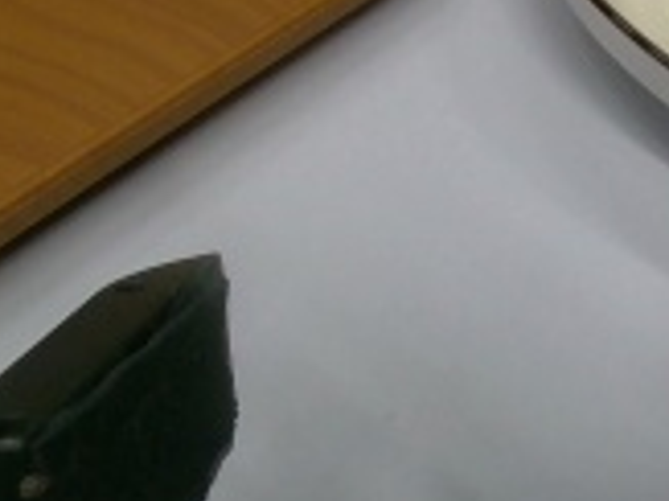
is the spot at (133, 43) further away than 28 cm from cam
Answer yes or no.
no

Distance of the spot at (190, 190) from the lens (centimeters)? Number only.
17.7

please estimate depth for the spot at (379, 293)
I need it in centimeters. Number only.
16.1

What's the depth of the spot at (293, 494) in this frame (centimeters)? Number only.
13.9

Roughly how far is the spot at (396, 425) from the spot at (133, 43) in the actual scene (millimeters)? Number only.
102

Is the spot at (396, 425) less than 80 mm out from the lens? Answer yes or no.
no

